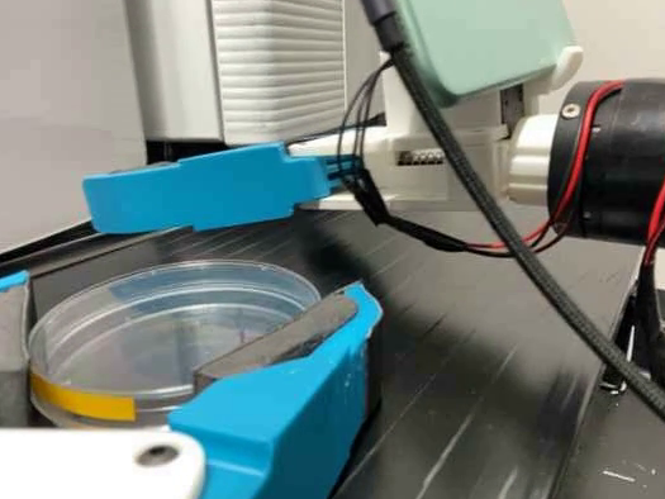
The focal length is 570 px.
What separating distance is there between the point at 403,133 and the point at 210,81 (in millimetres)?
209

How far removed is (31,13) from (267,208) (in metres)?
0.171

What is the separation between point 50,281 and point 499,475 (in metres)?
0.226

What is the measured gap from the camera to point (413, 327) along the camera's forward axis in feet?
0.730

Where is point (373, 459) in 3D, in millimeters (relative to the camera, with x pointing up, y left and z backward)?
(-56, -11, -152)

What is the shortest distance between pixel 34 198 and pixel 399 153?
207 millimetres

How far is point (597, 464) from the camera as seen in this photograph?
365 mm

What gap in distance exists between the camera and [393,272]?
0.907ft

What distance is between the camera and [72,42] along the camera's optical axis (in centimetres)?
32.6

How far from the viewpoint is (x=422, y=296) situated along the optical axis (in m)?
0.248

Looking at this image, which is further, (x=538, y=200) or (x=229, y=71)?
(x=229, y=71)

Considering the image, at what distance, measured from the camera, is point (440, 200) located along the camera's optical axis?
0.224 meters

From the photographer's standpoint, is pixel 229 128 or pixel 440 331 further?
pixel 229 128

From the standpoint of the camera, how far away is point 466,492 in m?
0.140

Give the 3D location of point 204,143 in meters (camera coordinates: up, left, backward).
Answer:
(0.079, 0.095, -0.428)

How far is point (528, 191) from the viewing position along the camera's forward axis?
0.205 m

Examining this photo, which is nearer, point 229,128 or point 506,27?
point 506,27
